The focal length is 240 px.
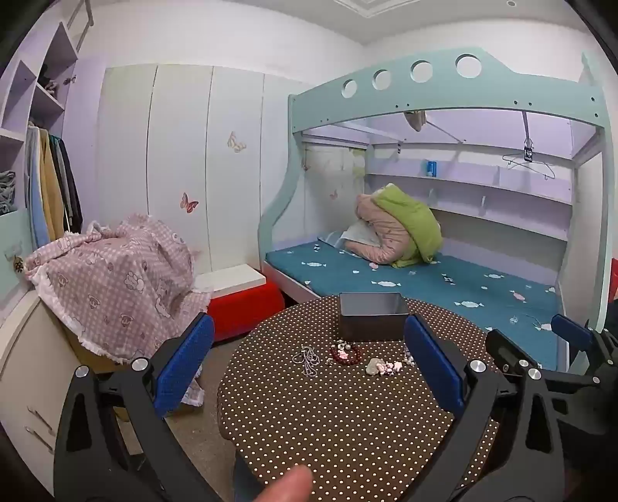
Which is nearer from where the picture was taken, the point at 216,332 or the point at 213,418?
the point at 213,418

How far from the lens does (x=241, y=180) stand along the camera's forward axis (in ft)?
5.100

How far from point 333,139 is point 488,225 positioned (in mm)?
1448

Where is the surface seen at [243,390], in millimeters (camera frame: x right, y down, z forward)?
(-109, 235, 329)

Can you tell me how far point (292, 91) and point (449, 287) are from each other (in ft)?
5.893

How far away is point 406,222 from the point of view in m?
1.510

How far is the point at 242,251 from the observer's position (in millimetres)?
1695

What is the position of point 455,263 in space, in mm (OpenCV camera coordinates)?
(1111, 117, 1564)

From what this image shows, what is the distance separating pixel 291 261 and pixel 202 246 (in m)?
0.629

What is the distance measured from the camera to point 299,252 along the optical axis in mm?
1821

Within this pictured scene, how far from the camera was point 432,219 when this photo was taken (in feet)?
5.087

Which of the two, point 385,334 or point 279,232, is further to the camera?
point 279,232

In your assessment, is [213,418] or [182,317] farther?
[182,317]

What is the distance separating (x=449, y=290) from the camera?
119.1cm

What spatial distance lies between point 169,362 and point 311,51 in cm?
231.5

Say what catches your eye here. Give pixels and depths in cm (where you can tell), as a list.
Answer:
- dark red bead bracelet [346, 353]
- dark grey metal box [373, 316]: 43.9 cm
- silver chain [307, 361]
- red stool [243, 309]: 139.1 cm
- round table [348, 433]: 25.5 cm
- pink checked cloth [112, 282]: 57.5 cm

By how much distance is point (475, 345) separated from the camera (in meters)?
0.394

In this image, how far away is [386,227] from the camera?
1558 mm
